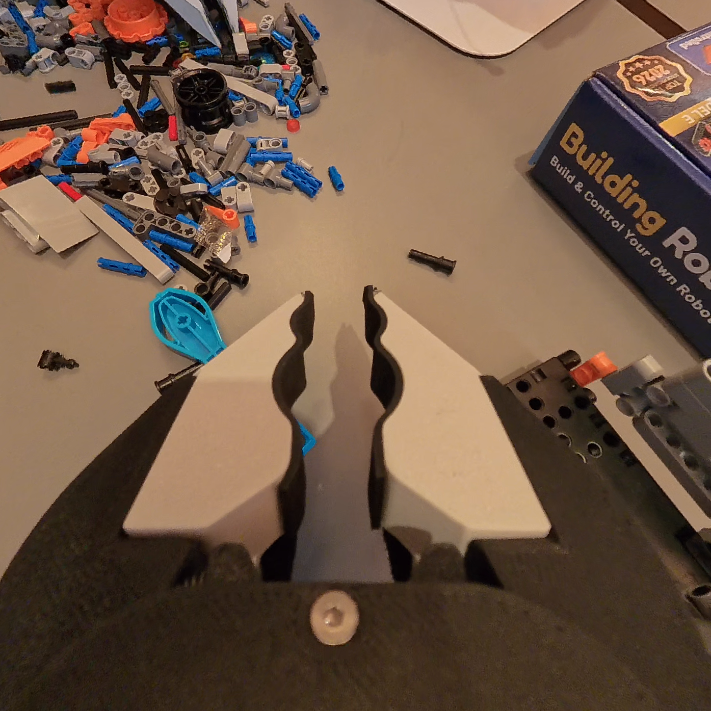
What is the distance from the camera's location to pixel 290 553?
0.164 m

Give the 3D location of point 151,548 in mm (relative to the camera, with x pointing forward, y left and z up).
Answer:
(61, 30, -28)

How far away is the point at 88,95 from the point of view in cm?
24.0

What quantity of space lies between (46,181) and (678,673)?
279mm

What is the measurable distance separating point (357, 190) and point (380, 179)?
0.053 ft

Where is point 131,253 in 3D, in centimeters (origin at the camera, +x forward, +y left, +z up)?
(19.7, 11.3, 5.1)

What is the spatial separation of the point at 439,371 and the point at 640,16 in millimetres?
365

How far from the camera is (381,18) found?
0.279m

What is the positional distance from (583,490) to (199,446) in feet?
0.222

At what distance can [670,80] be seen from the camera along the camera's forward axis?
17.9 cm

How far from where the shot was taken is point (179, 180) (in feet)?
0.698

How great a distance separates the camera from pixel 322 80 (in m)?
0.246

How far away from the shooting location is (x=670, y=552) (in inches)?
5.87

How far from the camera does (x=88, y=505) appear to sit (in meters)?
0.065

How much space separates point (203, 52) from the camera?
25.3 cm

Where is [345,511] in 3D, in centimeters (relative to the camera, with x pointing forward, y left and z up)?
(17.0, 0.5, -6.3)

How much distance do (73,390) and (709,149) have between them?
0.286 metres
